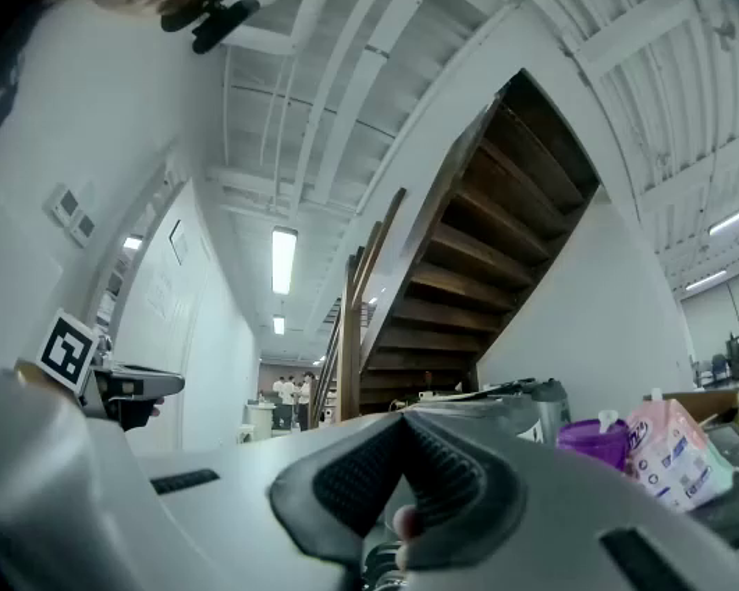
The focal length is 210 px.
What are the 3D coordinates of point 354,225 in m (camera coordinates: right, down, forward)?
(-0.131, -0.564, 1.690)

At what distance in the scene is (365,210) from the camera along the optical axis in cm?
151.5

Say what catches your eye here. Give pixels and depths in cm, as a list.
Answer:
- wooden staircase [510, 238]: 123.7 cm

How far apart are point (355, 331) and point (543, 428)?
152.6cm

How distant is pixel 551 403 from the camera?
86.5cm

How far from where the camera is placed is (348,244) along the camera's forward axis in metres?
1.89

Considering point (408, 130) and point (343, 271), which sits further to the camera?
point (343, 271)

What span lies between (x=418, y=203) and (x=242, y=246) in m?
2.05

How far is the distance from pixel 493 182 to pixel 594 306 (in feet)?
3.90

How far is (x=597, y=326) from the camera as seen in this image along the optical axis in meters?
0.97

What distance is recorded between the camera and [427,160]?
1.09 meters

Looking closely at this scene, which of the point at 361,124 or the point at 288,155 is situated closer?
the point at 361,124

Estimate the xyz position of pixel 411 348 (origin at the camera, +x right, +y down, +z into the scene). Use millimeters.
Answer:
(323, 416, 1590)

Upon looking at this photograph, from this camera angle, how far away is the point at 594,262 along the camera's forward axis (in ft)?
3.44

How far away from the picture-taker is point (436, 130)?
3.002ft

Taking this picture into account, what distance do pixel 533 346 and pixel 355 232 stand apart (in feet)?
5.92

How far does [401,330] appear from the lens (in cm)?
159.9

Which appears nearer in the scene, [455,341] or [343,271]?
[455,341]
